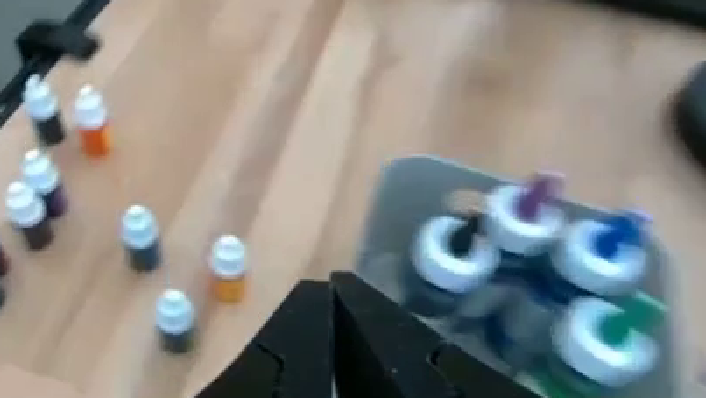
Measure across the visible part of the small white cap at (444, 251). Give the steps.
Real size ~ 3.3 cm
Edges: (419, 233), (486, 282)
Size in the image = sqrt((486 - 419)**2 + (282 - 233)**2) = 83 px
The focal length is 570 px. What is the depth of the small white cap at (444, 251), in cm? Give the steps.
Distance from the camera = focal length * real size / size in the image = 570 * 3.3 / 83 = 22.7 cm
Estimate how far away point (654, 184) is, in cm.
39.3
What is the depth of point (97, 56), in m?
0.431
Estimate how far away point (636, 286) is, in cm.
25.5
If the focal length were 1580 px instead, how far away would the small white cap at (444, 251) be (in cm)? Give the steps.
Distance from the camera = focal length * real size / size in the image = 1580 * 3.3 / 83 = 62.8 cm
